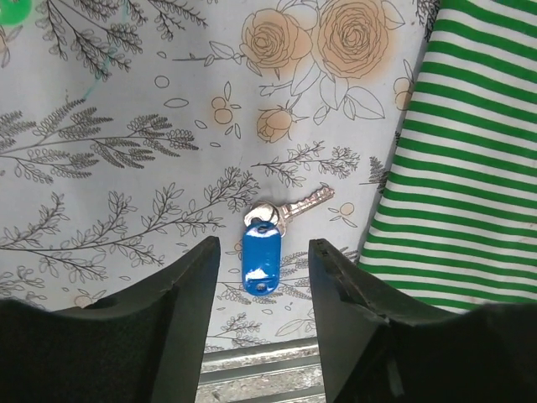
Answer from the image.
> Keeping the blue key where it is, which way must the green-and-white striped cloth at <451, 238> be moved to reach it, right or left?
Left
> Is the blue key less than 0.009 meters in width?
No
